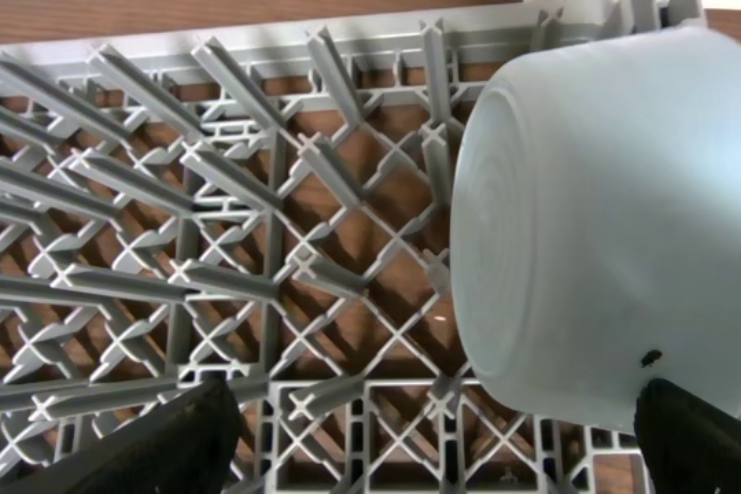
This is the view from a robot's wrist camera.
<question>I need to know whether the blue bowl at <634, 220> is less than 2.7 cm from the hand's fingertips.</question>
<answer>no</answer>
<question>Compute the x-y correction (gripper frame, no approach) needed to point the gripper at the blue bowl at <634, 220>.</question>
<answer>right 4.0 cm / up 3.9 cm</answer>
